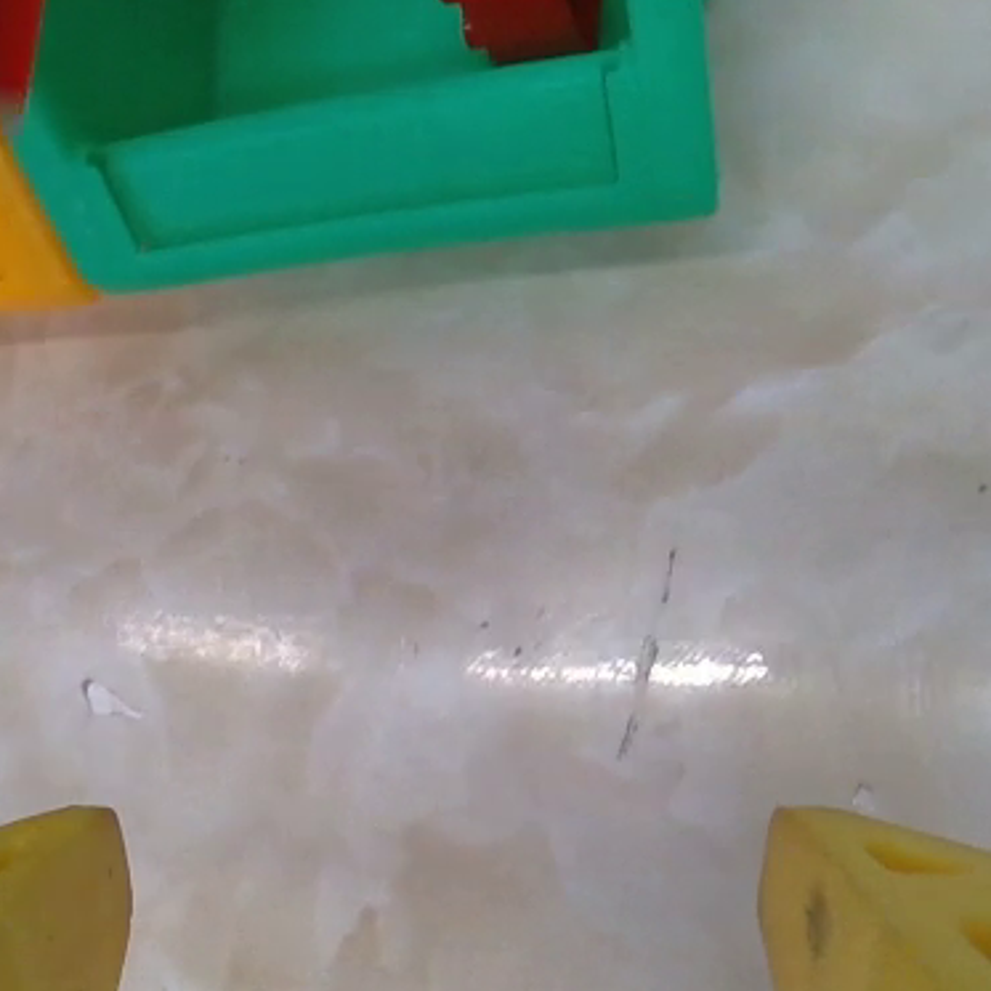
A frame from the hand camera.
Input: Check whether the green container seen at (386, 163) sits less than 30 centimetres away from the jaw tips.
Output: Yes
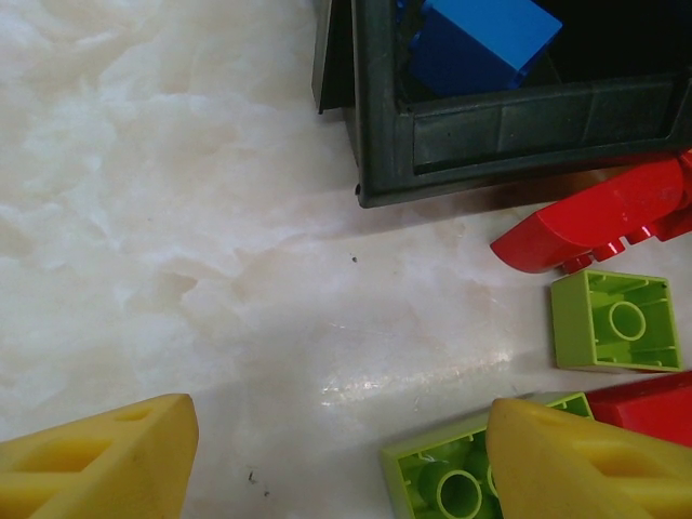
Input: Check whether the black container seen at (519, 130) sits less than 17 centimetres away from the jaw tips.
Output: Yes
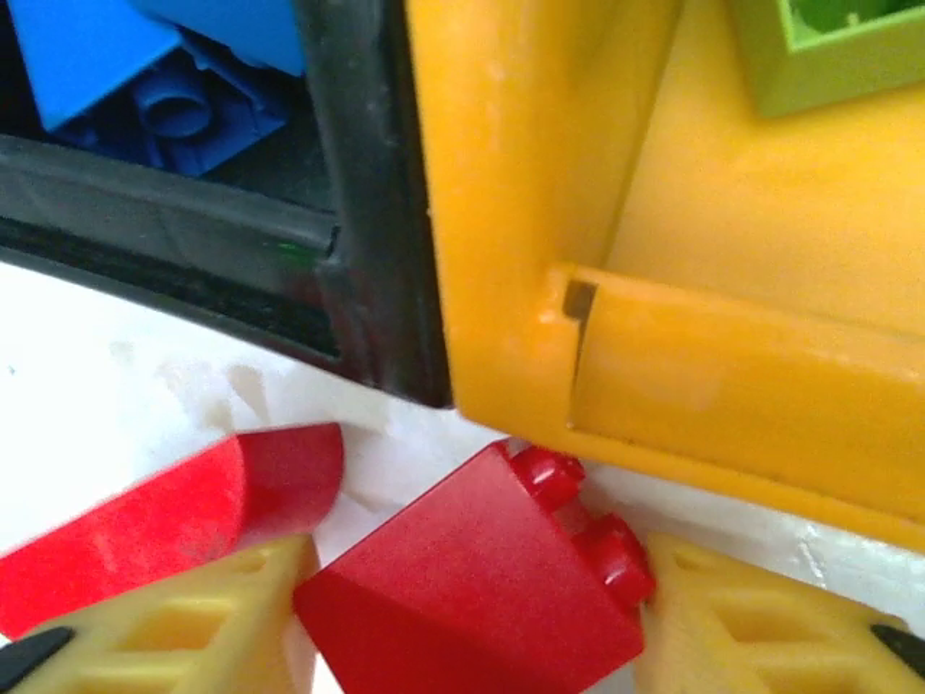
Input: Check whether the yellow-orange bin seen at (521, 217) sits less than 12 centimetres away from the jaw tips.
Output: Yes
